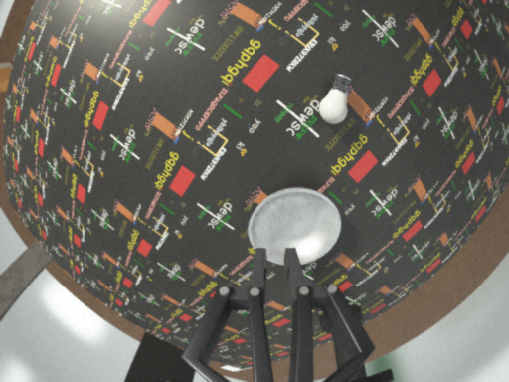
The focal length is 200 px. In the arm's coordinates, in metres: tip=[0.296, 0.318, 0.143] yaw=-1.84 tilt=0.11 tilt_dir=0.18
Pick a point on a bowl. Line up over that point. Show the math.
Bowl: at (295, 225)
Spot straight below the gripper: (273, 196)
Gap right in the picture ≈ 0.029 m
Gap up in the picture ≈ -0.049 m
Picture right, in the arm's axes = (cos(yaw), sin(yaw)) = (cos(-1.84), sin(-1.84)) = (-0.266, -0.964)
Picture up, in the arm's axes = (-sin(yaw), cos(yaw)) = (0.964, -0.266)
Move = gap right · picture right + gap up · picture up = 0.029 · (-0.266, -0.964) + (-0.049) · (0.964, -0.266) = (-0.055, -0.015) m
Target = tip + move = (0.296, 0.318) + (-0.055, -0.015) = (0.241, 0.303) m
Distance to move = √((-0.055)² + (-0.015)²) = 0.057 m
Lined up to begin with (within 0.02 m)? 0.057 ≥ 0.02, so no
